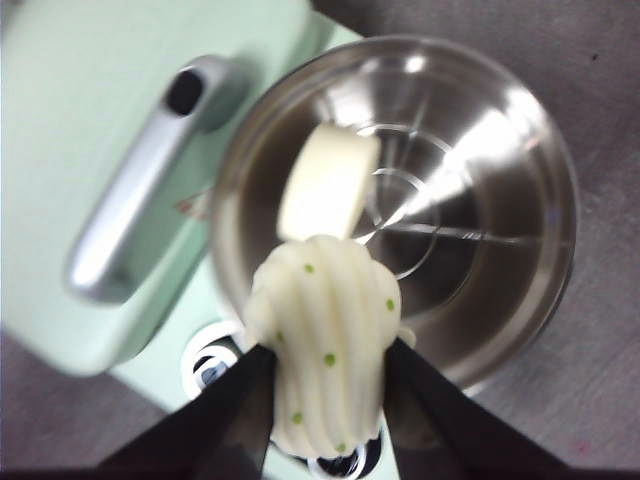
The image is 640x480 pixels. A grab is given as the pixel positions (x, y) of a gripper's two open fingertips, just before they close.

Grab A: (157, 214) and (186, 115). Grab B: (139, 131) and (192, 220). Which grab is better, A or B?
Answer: B

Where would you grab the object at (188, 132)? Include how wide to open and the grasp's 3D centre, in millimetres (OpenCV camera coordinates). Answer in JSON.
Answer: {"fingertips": [[117, 160], [208, 201]], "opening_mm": 55, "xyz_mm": [-88, -31, 242]}

